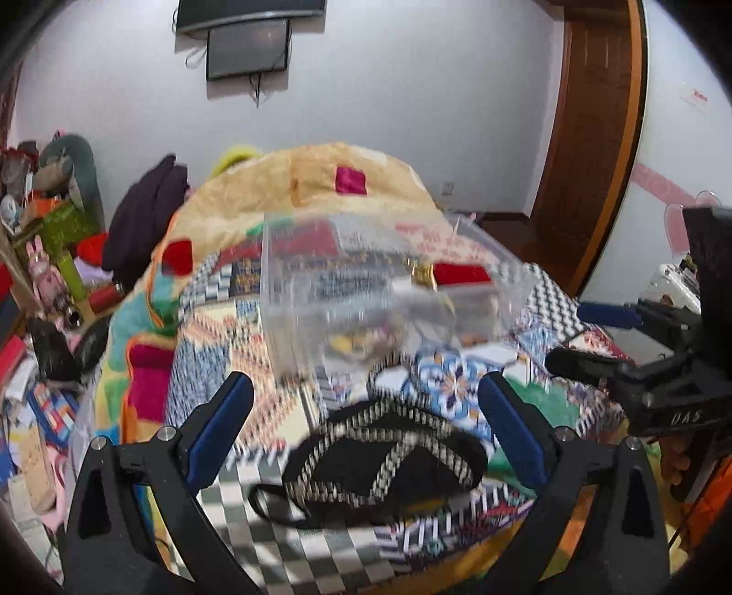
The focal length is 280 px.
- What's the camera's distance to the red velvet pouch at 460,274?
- 284 millimeters
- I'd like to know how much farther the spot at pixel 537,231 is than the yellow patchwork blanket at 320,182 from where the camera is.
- 1338 millimeters
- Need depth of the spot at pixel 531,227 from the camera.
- 2062 millimeters
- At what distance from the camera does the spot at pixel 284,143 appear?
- 1283 millimeters
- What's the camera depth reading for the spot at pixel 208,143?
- 1133 millimeters
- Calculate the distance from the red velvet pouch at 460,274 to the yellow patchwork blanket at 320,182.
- 508 millimeters
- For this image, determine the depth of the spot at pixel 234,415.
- 85 millimeters
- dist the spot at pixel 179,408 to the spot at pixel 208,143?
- 1458 millimeters
